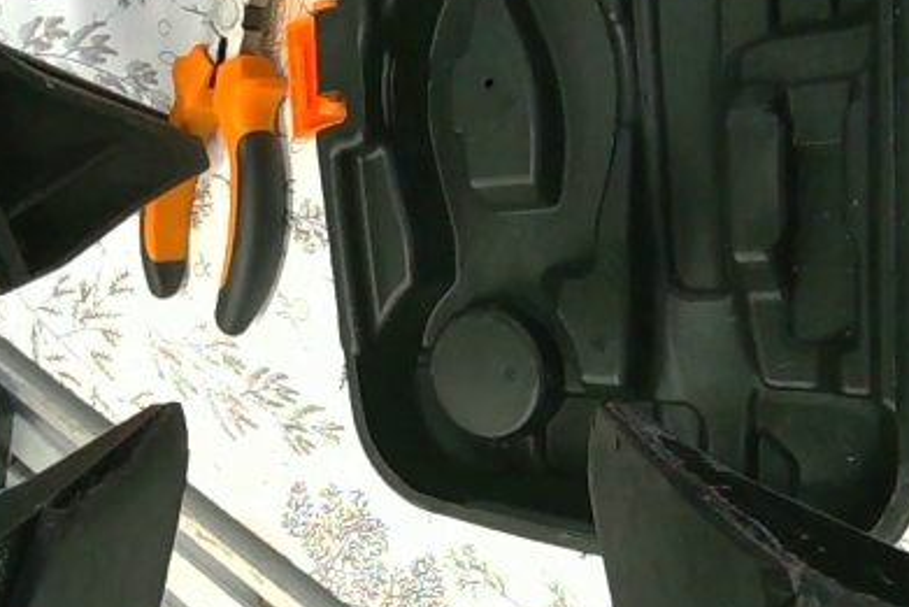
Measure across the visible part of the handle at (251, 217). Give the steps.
True span ≈ 8.8 cm
Endpoints: (250, 56), (253, 321)
Apparent span = sqrt((253 - 250)^2 + (321 - 56)^2) = 265 px
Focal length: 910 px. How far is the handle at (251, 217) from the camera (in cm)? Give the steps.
Distance from the camera = focal length * true span / apparent span = 910 * 8.8 / 265 = 30.2 cm
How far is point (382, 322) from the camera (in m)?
0.25
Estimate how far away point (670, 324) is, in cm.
21.8
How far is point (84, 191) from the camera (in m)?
0.28
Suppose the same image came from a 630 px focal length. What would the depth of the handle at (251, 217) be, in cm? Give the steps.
Distance from the camera = focal length * true span / apparent span = 630 * 8.8 / 265 = 20.9 cm
